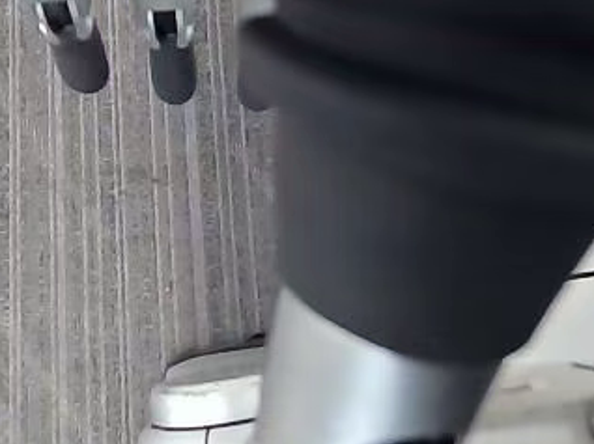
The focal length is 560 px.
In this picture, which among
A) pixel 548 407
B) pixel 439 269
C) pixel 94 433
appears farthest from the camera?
pixel 94 433

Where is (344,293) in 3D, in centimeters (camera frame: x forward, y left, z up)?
(6.8, -0.5, -0.8)

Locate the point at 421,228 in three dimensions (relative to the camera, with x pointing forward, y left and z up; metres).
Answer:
(0.061, -0.013, 0.000)

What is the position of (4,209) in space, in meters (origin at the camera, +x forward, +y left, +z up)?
(0.571, 0.306, 0.013)

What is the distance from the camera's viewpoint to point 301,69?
0.197 ft

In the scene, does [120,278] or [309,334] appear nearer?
[309,334]

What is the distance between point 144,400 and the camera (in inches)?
22.59

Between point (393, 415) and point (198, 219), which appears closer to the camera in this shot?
point (393, 415)

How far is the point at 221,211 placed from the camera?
593 mm

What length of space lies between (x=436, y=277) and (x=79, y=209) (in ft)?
1.87

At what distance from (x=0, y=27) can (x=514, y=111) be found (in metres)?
0.67

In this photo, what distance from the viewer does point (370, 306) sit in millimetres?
67

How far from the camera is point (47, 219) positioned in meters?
0.57

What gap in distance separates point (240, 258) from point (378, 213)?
0.54 m

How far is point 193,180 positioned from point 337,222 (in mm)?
542

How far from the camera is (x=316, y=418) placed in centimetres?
7.4

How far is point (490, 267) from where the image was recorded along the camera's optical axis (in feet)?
0.21

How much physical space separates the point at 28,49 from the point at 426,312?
0.64 m

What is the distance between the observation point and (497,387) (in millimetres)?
150

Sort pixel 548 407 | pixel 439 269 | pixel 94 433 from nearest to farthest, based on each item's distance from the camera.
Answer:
1. pixel 439 269
2. pixel 548 407
3. pixel 94 433

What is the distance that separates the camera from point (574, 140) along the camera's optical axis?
2.27 inches

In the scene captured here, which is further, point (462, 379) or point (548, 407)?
point (548, 407)

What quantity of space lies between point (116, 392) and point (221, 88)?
1.089ft
